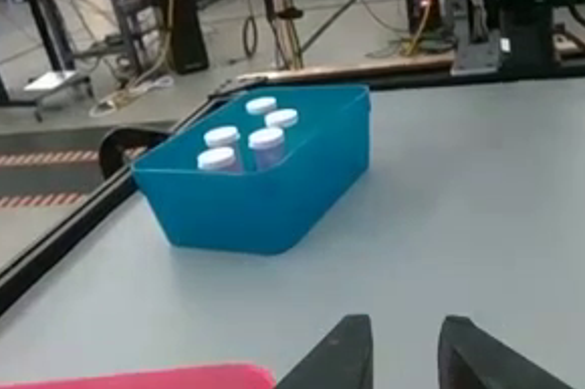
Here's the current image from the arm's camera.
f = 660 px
Question: For the log: distance between the teal bin at (249, 212) and the bottle at (267, 142)?
Answer: roughly 6.8 cm

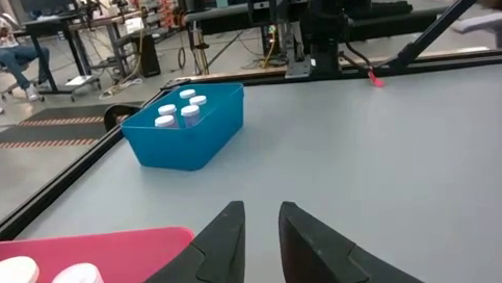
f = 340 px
Question: For the log: distance between the teal bin at (169, 148) and the bottle at (190, 111)?
Answer: roughly 7.0 cm

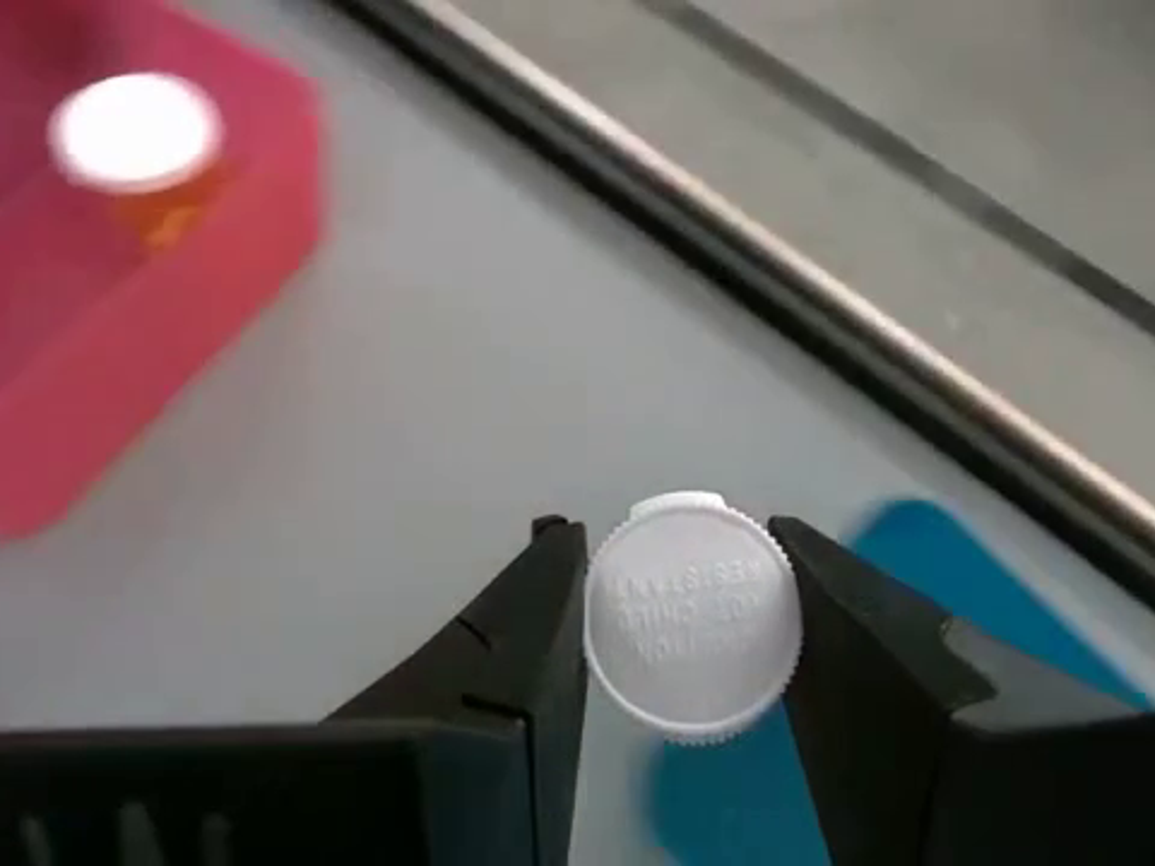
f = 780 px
Question: For the log: distance between the pink bin at (39, 328) and the white cap at (691, 614)?
Answer: roughly 30.3 cm

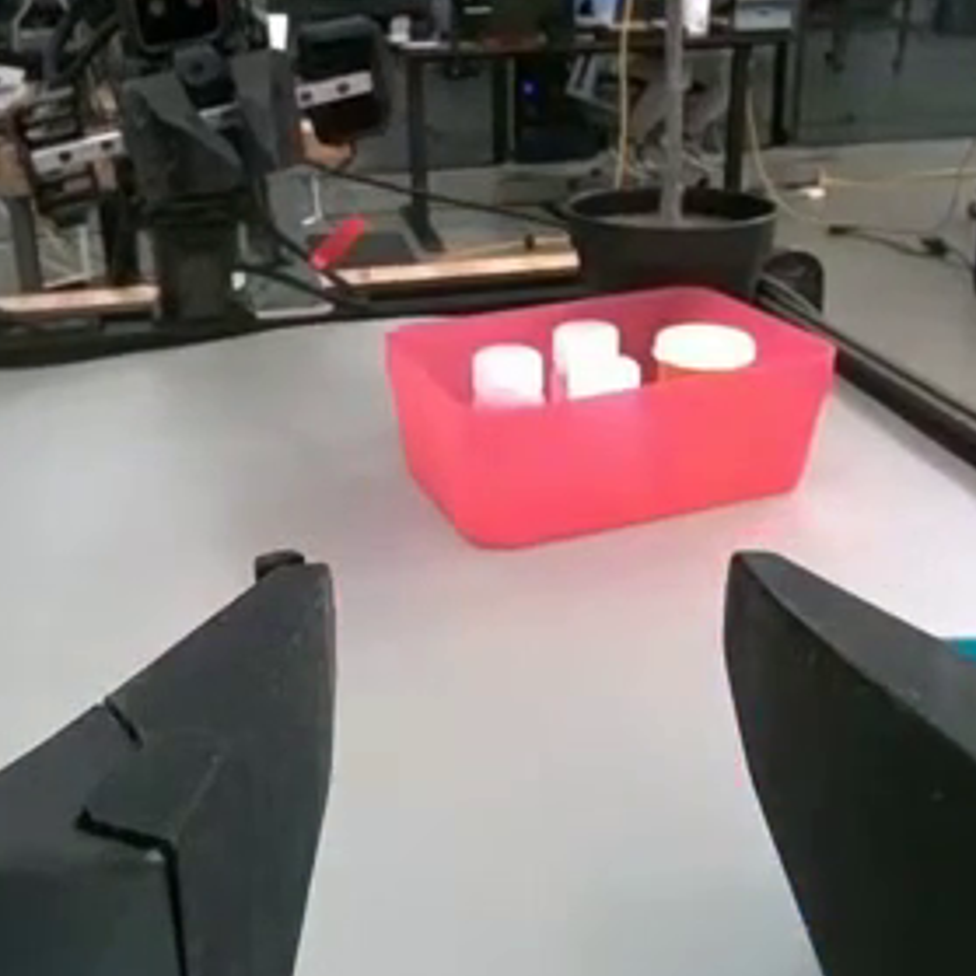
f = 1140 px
Question: For the log: distance between the plant pot at (645, 253) and the pink-red bin at (536, 477)?
Answer: roughly 18.5 cm

